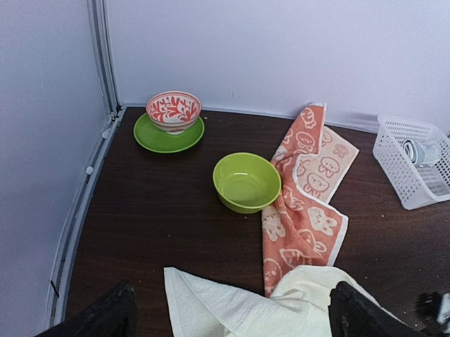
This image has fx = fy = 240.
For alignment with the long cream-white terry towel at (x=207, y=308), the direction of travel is left.
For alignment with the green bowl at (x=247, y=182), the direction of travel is right.
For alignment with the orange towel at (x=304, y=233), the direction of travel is right.
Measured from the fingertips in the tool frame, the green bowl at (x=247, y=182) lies 26 mm to the right, 99 mm down and 319 mm forward.
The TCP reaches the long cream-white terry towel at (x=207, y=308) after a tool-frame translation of 33 mm to the left, 182 mm down and 113 mm forward.
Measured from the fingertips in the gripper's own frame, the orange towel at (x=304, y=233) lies 120 mm to the right, 158 mm down and 242 mm forward.
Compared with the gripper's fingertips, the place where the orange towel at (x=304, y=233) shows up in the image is higher.
